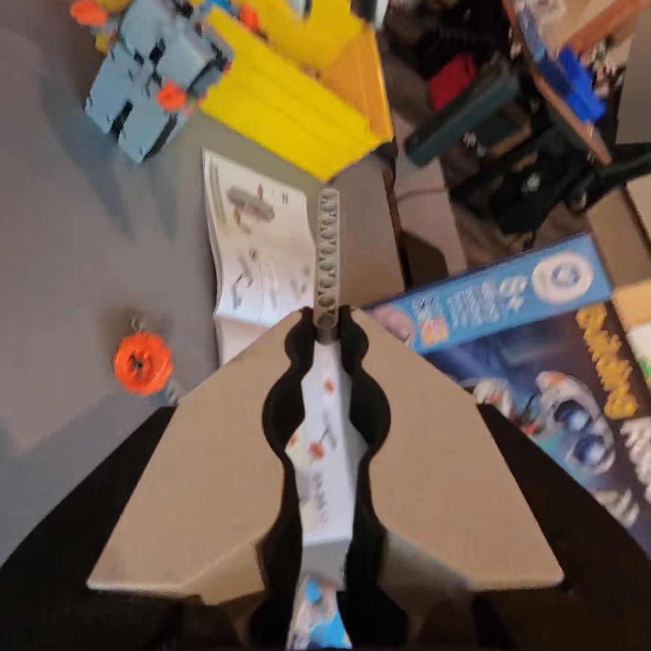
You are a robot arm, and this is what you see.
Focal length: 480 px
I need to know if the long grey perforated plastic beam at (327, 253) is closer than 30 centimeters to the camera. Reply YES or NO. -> YES
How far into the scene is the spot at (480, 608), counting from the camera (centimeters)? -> 5.9 centimeters
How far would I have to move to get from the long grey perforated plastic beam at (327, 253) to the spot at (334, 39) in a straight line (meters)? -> 0.588 meters
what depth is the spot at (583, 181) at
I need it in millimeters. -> 2544 millimeters
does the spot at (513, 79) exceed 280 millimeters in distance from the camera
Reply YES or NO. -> YES
